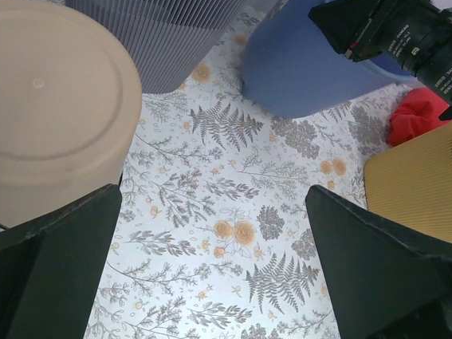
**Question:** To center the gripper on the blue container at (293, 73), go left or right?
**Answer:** Right

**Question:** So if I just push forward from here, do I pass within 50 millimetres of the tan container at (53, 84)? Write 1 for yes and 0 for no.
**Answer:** 0

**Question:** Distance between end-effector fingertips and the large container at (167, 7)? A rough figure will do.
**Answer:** Approximately 264 millimetres

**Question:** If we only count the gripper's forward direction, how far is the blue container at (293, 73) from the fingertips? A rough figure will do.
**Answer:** Approximately 321 millimetres

